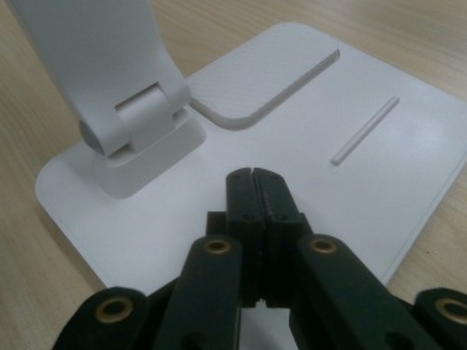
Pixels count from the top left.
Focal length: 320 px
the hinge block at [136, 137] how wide My estimate is 1.6 cm.
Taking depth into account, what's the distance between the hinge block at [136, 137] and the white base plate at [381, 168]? About 9.5 cm.
